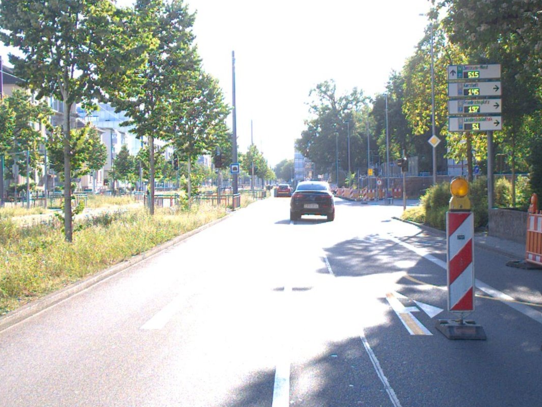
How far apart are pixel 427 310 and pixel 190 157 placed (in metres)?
27.0

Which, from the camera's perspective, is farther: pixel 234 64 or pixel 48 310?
pixel 234 64

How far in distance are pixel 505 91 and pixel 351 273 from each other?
1759cm

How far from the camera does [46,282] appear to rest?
12061mm

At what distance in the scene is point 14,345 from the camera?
7.99 metres

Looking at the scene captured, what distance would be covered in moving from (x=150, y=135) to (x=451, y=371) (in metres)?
20.8

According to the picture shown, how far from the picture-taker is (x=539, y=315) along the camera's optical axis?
10.3 meters

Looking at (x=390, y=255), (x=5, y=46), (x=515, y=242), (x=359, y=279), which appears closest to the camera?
(x=359, y=279)

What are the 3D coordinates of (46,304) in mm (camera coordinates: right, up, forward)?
(-2788, -1191, 10238)

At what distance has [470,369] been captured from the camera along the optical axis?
7.13 m

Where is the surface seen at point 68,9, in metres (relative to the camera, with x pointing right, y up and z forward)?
(-3.77, 3.43, 15.26)

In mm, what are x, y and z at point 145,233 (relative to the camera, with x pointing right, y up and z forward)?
(-3210, -726, 21109)

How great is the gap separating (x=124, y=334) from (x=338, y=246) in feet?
42.4

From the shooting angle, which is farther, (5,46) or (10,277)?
(5,46)

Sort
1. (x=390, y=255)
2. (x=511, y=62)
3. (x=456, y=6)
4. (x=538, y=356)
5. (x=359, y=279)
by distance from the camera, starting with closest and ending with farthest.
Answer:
(x=538, y=356) → (x=359, y=279) → (x=390, y=255) → (x=456, y=6) → (x=511, y=62)

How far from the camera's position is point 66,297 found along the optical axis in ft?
36.6

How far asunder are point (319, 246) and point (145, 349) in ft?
46.0

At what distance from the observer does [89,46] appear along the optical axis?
17910 millimetres

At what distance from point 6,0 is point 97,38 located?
2205 millimetres

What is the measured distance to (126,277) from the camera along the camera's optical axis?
45.9 ft

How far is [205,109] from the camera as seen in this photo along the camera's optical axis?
36.7 m

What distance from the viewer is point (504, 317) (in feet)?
33.4

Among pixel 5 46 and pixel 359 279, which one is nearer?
pixel 359 279
